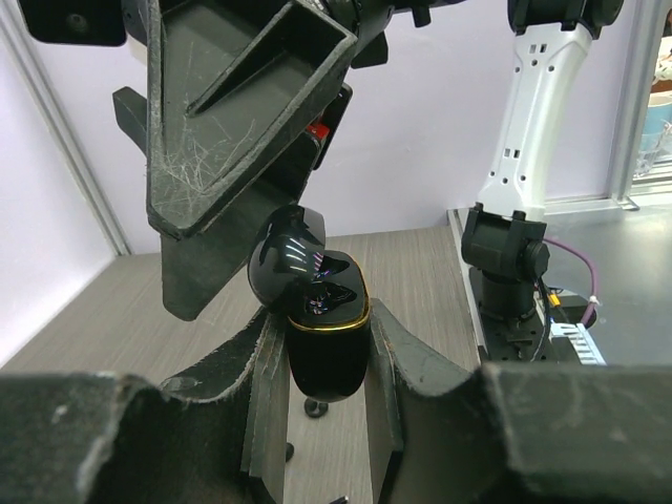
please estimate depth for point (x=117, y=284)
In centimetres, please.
79.0 cm
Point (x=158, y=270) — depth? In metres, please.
0.808 m
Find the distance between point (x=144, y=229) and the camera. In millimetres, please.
906 mm
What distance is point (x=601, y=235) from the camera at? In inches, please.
25.6 in
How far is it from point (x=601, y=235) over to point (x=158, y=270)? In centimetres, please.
79.0 cm
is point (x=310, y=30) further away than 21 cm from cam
no
